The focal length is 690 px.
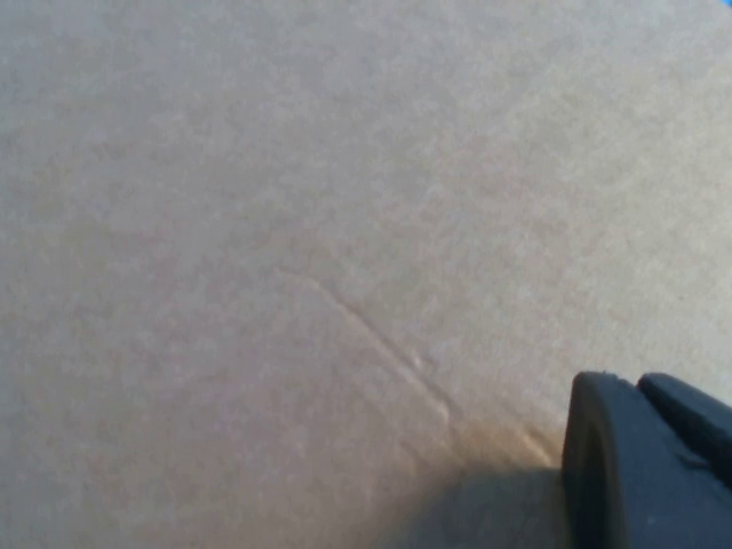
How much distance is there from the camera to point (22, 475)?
126 mm

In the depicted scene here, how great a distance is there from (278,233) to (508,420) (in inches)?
2.55

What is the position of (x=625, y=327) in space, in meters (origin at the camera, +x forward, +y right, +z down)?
(0.152, 0.056, 0.010)

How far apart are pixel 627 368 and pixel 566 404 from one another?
16mm

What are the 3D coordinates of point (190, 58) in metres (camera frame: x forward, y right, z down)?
(0.187, -0.048, -0.059)

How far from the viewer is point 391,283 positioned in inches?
6.04

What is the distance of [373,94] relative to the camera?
18.5 cm

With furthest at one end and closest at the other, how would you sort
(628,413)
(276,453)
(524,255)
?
(524,255) > (276,453) > (628,413)

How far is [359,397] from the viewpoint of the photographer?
13.8 centimetres

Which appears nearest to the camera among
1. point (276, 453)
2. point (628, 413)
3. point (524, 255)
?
point (628, 413)

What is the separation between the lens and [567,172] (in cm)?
17.6

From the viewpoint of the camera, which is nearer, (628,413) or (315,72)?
(628,413)

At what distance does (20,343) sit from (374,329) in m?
0.071

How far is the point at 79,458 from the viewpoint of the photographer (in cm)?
12.8

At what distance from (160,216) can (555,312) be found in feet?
0.298

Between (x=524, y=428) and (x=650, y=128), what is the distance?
96mm

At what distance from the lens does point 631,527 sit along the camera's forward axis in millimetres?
75

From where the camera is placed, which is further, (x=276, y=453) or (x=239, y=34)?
(x=239, y=34)

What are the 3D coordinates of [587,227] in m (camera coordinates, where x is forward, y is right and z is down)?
(0.166, 0.052, -0.013)

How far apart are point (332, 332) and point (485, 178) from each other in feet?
0.190

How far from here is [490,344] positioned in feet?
0.482

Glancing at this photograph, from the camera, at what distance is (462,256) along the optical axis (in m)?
0.159

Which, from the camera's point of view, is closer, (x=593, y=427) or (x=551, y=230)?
(x=593, y=427)
